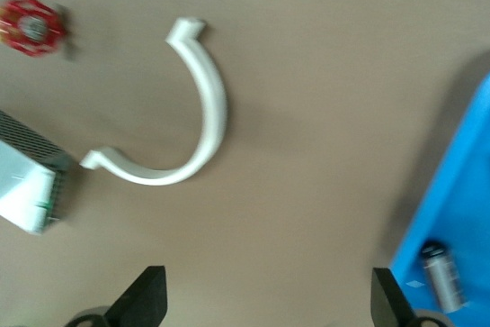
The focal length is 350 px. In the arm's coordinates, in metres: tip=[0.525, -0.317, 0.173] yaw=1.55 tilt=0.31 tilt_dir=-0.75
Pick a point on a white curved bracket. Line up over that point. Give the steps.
White curved bracket: pixel (186, 29)
Spot straight below the gripper: (319, 159)
Offset right in the image ≈ -0.112 m
Offset up in the image ≈ 0.120 m
Image right, in the arm's axes = (cos(yaw), sin(yaw)) = (cos(1.55), sin(1.55)) = (0.021, 1.000)
Image up, in the arm's axes = (-sin(yaw), cos(yaw)) = (-1.000, 0.021)
Move = offset right · image right + offset up · image up = -0.112 · (0.021, 1.000) + 0.120 · (-1.000, 0.021) = (-0.122, -0.109) m
Target = tip + move = (0.525, -0.317) + (-0.122, -0.109) = (0.403, -0.426) m
Distance to move = √((-0.122)² + (-0.109)²) = 0.164 m
Lined up before moving (within 0.02 m)? 0.164 ≥ 0.02, so no
